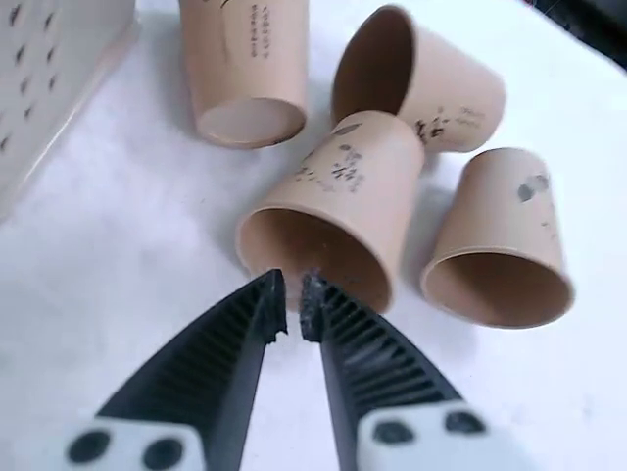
Prompt: Need the closer of the spot at pixel x=200, y=452 and the spot at pixel x=610, y=185 to the camera.
Response: The spot at pixel x=200, y=452.

Prompt: I want to know how far the spot at pixel x=217, y=221 is from the camera.
Response: 22.8 centimetres.

Prompt: how far past the spot at pixel x=203, y=26 is the spot at pixel x=180, y=137, depth-wise
Response: 4.1 centimetres.

Prompt: Need the farther of the spot at pixel x=150, y=230 and the spot at pixel x=331, y=353 from the camera.
Response: The spot at pixel x=150, y=230.

